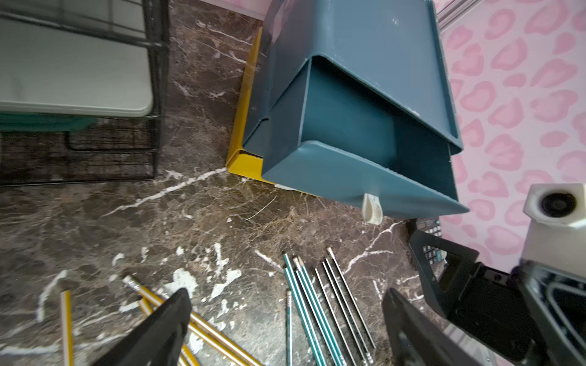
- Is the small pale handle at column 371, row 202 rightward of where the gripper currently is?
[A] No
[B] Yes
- [B]
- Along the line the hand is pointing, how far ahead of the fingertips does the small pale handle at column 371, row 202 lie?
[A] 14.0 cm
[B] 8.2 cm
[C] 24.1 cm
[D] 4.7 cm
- [B]
